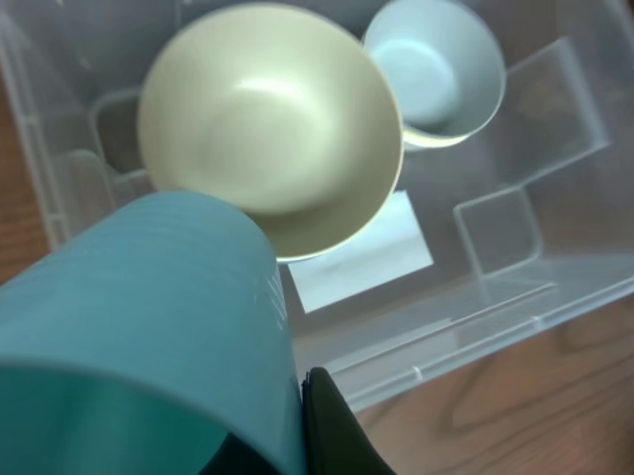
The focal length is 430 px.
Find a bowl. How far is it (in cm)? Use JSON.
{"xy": [271, 116], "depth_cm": 33.3}
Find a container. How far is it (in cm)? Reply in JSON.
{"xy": [555, 209], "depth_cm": 41.2}
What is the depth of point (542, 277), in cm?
39.2
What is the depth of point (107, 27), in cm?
25.6
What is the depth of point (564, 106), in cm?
38.4
